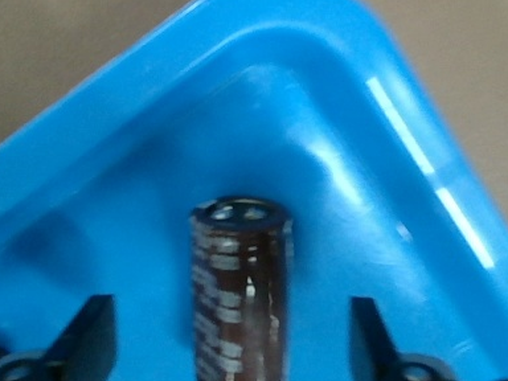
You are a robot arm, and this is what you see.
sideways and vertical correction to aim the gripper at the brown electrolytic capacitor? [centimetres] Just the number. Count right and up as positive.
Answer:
0.4, 1.6
